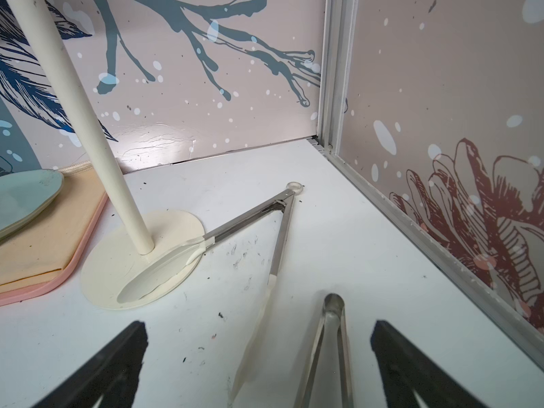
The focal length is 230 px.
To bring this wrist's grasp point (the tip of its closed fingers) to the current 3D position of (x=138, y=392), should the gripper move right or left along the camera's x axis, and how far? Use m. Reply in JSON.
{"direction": "left", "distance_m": 0.095}

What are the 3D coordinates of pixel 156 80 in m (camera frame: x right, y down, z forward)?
(-0.216, -0.215, 0.410)

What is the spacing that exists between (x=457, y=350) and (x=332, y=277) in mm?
103

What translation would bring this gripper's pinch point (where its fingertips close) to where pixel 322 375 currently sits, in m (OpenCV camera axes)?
(0.043, 0.069, 0.078)

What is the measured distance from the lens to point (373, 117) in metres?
0.399

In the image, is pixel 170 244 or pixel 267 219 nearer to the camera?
pixel 170 244

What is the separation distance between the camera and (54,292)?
0.754 feet

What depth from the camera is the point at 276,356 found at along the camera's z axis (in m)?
0.184

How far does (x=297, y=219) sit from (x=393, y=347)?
0.222 m

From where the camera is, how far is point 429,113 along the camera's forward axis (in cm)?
30.3

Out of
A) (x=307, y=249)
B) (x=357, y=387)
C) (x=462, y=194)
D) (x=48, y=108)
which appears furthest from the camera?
(x=48, y=108)

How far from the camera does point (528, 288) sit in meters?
0.246

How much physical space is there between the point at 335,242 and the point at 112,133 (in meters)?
0.449

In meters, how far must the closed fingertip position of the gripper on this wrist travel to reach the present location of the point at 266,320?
0.119

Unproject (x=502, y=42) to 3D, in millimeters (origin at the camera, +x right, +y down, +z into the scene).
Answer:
(208, -137, 221)

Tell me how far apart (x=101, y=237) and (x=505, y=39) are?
47.6 cm

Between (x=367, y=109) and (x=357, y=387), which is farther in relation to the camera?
(x=367, y=109)

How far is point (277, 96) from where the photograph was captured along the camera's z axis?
493 mm

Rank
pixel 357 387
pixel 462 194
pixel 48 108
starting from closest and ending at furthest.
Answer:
1. pixel 357 387
2. pixel 462 194
3. pixel 48 108

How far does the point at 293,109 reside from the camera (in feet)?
1.694

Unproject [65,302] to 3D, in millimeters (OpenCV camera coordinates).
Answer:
(-213, 94, 222)

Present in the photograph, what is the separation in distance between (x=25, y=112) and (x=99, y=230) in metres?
0.274

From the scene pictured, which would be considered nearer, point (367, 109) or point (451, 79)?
point (451, 79)

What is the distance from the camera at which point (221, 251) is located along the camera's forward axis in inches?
10.49

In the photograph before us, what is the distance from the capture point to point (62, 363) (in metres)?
0.181

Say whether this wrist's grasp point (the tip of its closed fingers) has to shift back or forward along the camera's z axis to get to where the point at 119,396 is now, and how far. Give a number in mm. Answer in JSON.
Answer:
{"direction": "back", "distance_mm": 17}

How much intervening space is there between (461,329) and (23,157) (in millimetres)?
668
